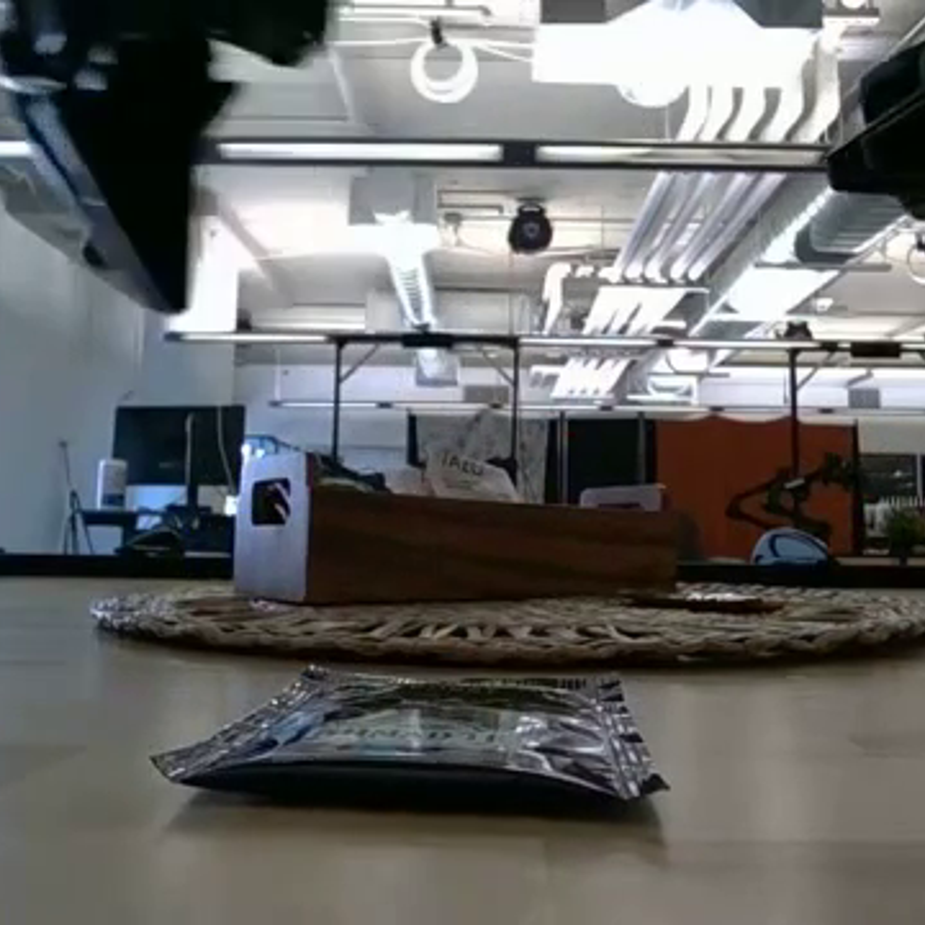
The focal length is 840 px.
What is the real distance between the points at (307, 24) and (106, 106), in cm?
8.1
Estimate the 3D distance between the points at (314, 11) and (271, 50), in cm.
4.5
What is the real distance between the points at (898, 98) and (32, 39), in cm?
30.7
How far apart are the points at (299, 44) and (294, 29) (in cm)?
1.6
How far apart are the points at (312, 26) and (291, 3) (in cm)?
0.9
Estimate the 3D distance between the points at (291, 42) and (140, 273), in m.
0.105
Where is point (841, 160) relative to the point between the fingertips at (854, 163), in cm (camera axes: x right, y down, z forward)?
0.0, -0.4, 0.8
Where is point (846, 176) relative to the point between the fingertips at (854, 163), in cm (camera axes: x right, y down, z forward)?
0.2, 0.1, 0.9
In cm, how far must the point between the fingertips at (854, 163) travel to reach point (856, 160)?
1.1
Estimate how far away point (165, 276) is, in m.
0.283
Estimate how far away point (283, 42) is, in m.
0.320
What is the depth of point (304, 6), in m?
0.289
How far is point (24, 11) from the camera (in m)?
0.207
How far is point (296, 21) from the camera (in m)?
0.297
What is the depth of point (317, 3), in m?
0.291
